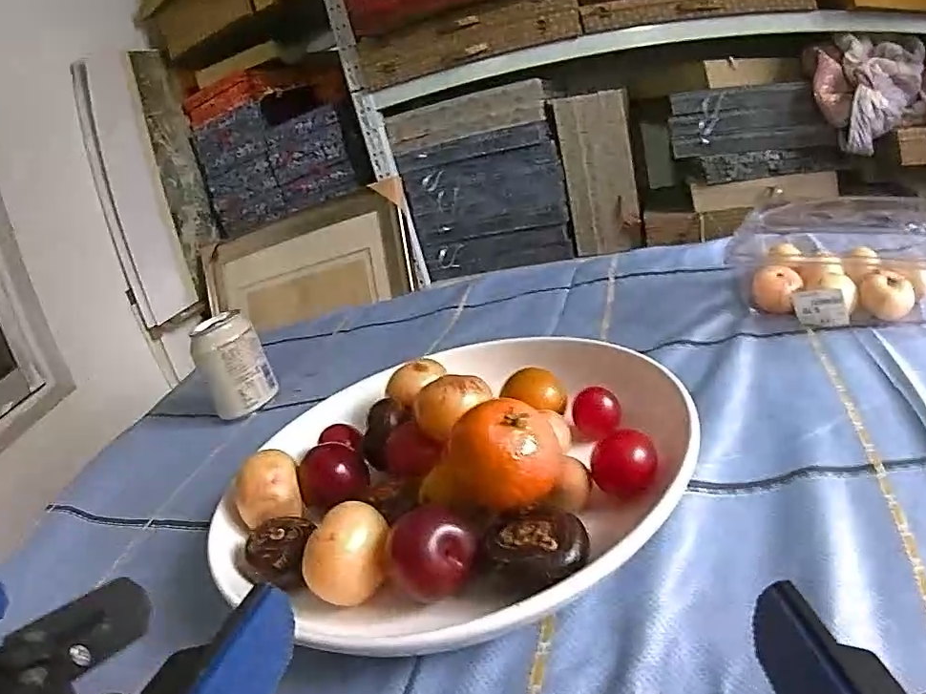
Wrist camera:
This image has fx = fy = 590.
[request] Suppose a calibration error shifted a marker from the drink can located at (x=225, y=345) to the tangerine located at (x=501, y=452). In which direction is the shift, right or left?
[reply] Right.
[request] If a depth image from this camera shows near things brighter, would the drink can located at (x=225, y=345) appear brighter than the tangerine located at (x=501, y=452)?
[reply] No.
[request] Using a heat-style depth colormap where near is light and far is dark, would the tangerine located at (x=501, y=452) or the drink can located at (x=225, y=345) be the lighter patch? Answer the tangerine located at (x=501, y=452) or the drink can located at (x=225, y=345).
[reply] The tangerine.
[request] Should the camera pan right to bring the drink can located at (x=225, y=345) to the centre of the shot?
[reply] No.
